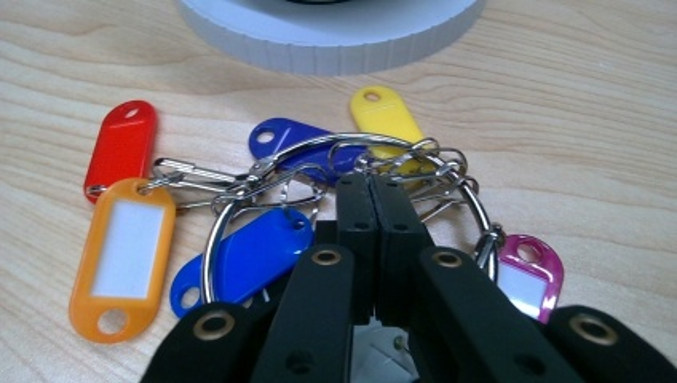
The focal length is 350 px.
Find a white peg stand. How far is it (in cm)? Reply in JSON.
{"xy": [356, 35], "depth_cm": 14.0}
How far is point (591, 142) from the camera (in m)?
0.133
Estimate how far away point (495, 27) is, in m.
0.163
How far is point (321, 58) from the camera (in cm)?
14.2
